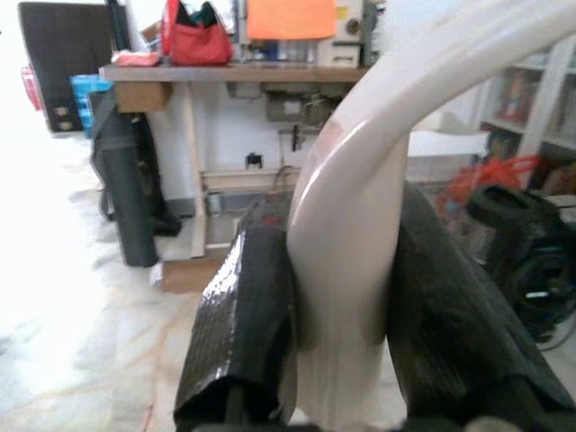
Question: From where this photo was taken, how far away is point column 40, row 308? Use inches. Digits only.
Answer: 44.1

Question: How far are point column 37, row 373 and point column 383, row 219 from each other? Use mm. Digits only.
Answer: 1158

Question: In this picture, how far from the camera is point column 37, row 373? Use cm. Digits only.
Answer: 92.1

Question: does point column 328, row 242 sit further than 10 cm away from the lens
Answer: Nope.

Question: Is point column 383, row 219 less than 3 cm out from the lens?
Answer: Nope.

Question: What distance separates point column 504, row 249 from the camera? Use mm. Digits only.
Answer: 949

